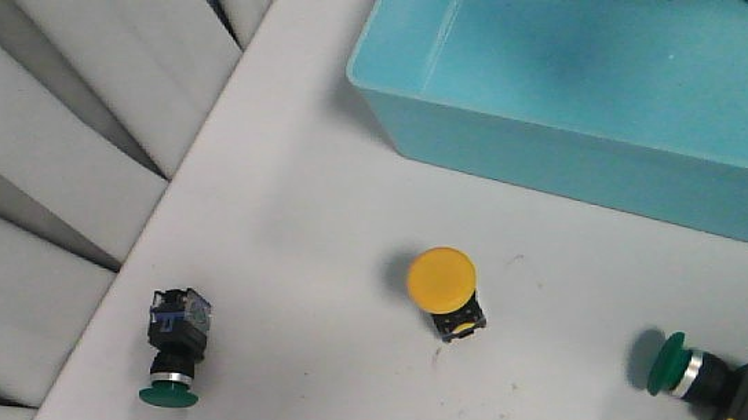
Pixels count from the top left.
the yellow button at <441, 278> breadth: 4 centimeters
